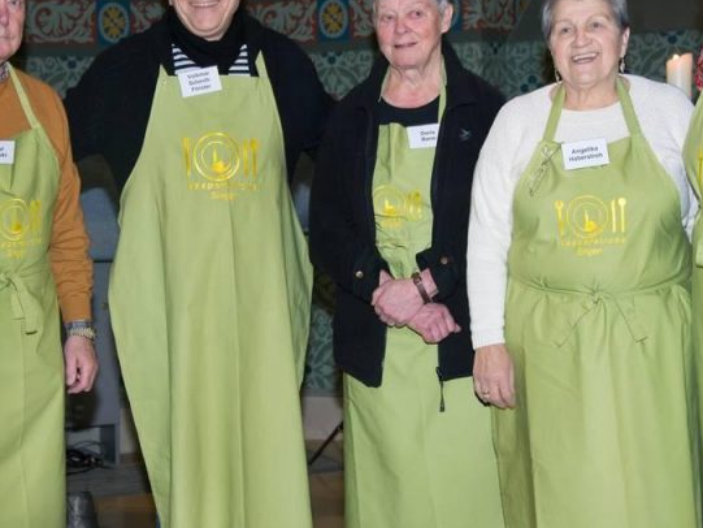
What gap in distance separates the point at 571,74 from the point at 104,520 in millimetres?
2898

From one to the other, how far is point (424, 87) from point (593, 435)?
3.01 feet

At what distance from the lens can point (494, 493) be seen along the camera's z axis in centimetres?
320

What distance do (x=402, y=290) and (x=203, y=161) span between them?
556mm

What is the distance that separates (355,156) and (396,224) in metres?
0.19

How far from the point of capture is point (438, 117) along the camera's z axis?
3.20 metres

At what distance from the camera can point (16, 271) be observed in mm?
2918

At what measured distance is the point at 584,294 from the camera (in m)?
2.86

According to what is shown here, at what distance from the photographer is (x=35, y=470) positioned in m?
2.98

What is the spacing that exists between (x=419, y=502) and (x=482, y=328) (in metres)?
0.48

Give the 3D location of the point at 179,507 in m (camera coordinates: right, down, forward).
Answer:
(-0.40, 0.56, 3.21)

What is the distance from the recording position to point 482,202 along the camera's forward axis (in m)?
2.98

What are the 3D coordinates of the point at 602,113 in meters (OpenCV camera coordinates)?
(0.53, -0.32, 2.92)

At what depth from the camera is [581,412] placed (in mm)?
2858

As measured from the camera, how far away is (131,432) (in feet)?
20.0

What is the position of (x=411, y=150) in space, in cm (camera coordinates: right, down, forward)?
(14, -26, 319)

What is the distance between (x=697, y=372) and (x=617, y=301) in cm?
23

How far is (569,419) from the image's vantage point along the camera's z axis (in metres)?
2.88
